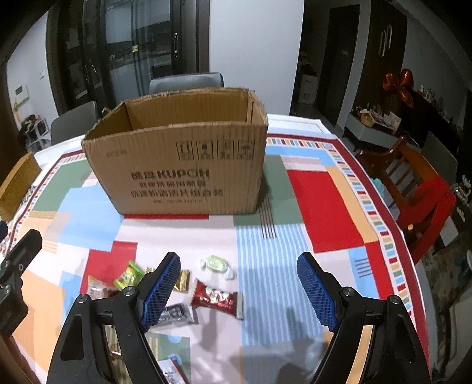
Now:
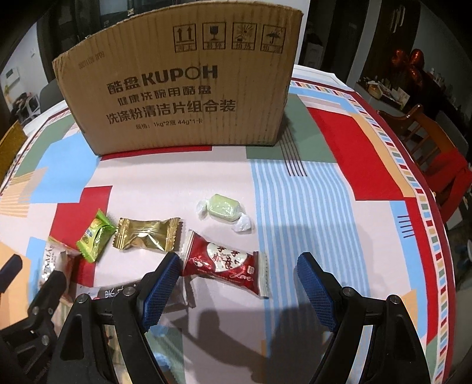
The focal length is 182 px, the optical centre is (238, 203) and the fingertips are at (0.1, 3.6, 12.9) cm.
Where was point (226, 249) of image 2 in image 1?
[217, 290]
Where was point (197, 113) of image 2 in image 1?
[197, 197]
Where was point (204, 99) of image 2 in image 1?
[201, 189]
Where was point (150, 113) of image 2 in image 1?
[163, 194]
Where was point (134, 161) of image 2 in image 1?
[152, 224]
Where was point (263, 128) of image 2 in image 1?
[244, 204]
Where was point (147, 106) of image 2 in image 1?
[161, 190]
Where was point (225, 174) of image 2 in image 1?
[218, 239]
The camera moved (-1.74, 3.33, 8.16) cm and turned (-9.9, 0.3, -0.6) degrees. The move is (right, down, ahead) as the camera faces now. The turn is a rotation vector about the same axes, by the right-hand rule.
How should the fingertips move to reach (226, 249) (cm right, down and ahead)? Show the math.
Match in image 1: (217, 290)
Lens distortion: small
With the camera's turn undone = (217, 290) rotated by (9.9, -0.3, 0.6) degrees = (217, 254)
Shift in x = 217 - 226 = -9 px, too small to triangulate
Estimated depth ~ 11.9 cm
Right of the camera = (x - centre x) * depth / focal length = (226 - 238) * 11.9 / 182 = -0.8 cm
Down from the camera = (y - centre y) * depth / focal length = (249 - 203) * 11.9 / 182 = 3.0 cm
Offset = (right, down, depth) - fingertips = (-0.8, 3.0, 11.9) - (0.1, 3.6, 12.9) = (-0.9, -0.6, -1.0) cm
Is that point where the fingertips would close? yes
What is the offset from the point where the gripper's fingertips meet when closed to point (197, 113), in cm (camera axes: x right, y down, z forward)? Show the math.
Match in image 1: (197, 197)
Lens distortion: too large to triangulate
Estimated depth ~ 15.2 cm
Right of the camera ~ -3.9 cm
Down from the camera ~ -8.3 cm
Offset = (right, down, depth) - fingertips = (-3.9, -8.3, 15.2) - (0.1, 3.6, 12.9) = (-4.0, -11.9, 2.3) cm
Is that point where the fingertips would close? no
